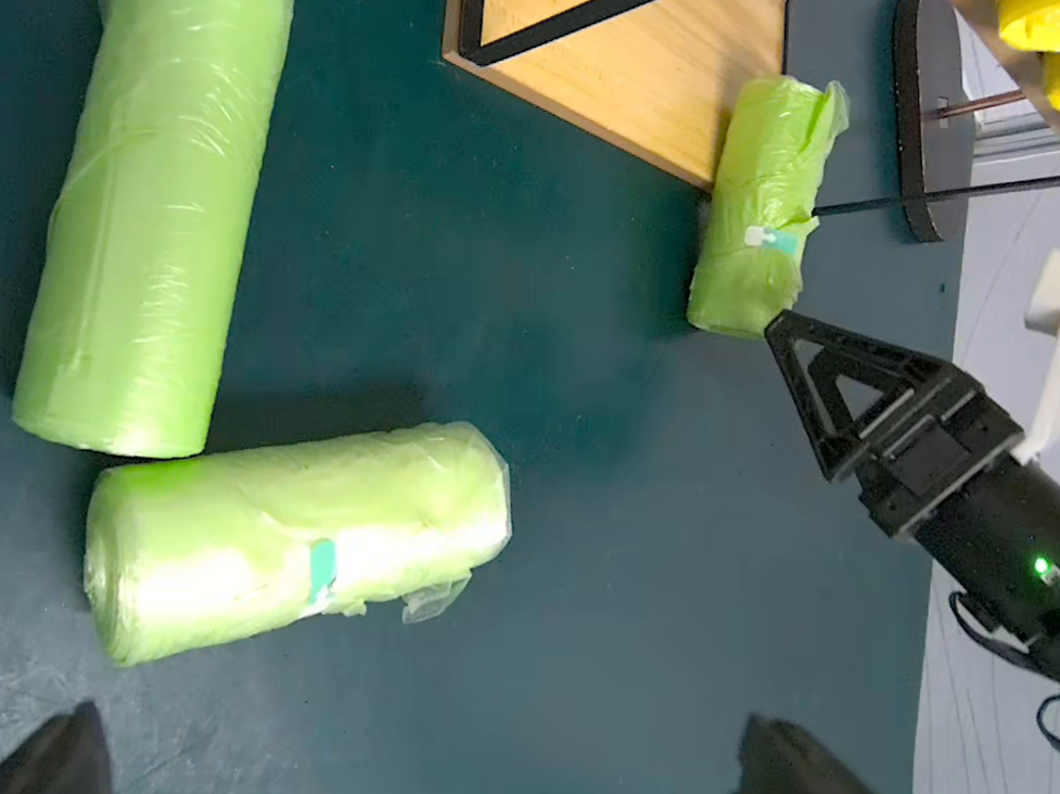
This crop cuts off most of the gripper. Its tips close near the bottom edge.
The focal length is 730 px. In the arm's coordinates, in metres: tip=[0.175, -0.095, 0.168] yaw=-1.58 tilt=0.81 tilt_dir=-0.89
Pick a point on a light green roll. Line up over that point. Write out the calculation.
Light green roll: at (252, 540)
Spot straight below the gripper: (130, 562)
Gap right in the picture ≈ 0.032 m
Gap up in the picture ≈ 0.001 m
Picture right, in the arm's axes = (cos(yaw), sin(yaw)) = (cos(-1.58), sin(-1.58)) = (-0.009, -1.000)
Picture up, in the arm's axes = (-sin(yaw), cos(yaw)) = (1.000, -0.009)
Move = gap right × picture right + gap up × picture up = 0.032 × (-0.009, -1.000) + 0.001 × (1.000, -0.009) = (0.001, -0.032) m
Goal = tip + move = (0.175, -0.095) + (0.001, -0.032) = (0.176, -0.127) m
Length of the move = √(0.001² + (-0.032)²) = 0.032 m
Lined up to begin with (within 0.02 m)? 0.032 ≥ 0.02, so no
